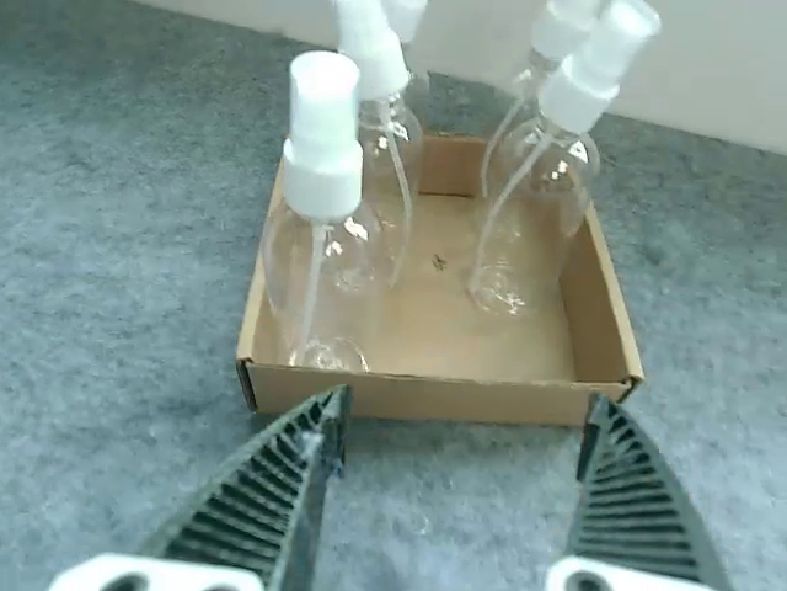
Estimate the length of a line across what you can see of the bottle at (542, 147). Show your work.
True size ≈ 3.8 cm
Edges: (509, 134), (597, 168)
Size in pixels = √((597 - 509)² + (168 - 134)²) = 94 px
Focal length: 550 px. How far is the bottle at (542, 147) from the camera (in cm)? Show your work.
Distance from the camera = focal length × true size / size in pixels = 550 × 3.8 / 94 = 22.2 cm
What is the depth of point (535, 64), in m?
0.242
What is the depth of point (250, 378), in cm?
21.2
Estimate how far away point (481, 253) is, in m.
0.281
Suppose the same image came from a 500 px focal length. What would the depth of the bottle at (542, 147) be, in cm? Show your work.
Distance from the camera = focal length × true size / size in pixels = 500 × 3.8 / 94 = 20.2 cm
